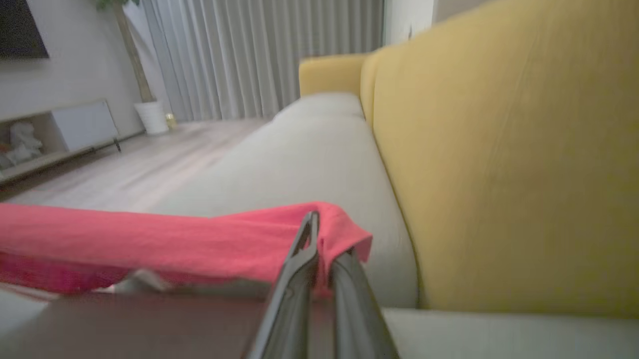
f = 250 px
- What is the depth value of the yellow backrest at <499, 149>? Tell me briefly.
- The depth of the yellow backrest at <499, 149> is 249 millimetres.
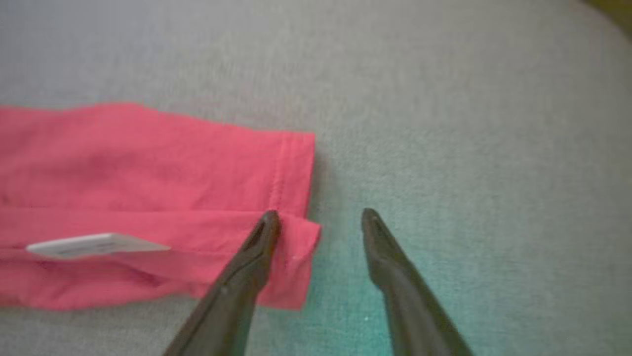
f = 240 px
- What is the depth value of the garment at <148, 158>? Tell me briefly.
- The depth of the garment at <148, 158> is 124 millimetres.
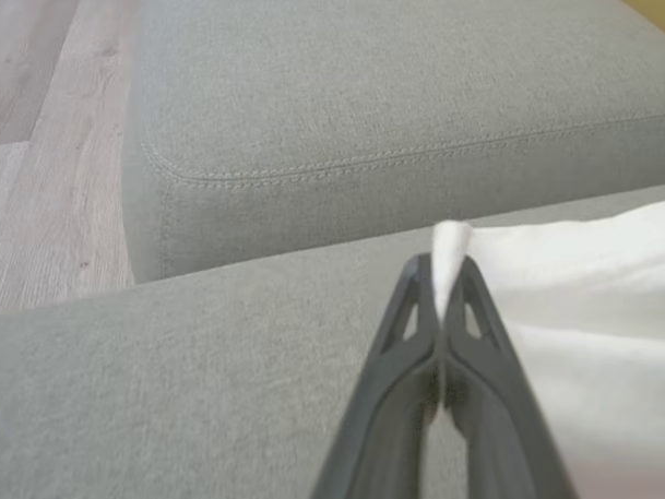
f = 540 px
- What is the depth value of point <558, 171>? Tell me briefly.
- The depth of point <558, 171> is 413 millimetres.
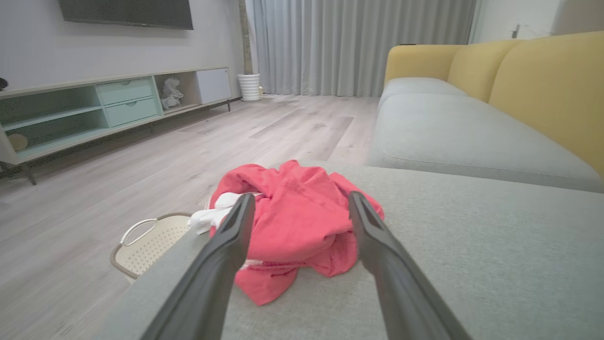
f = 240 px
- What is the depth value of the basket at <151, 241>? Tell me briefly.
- The depth of the basket at <151, 241> is 696 millimetres.
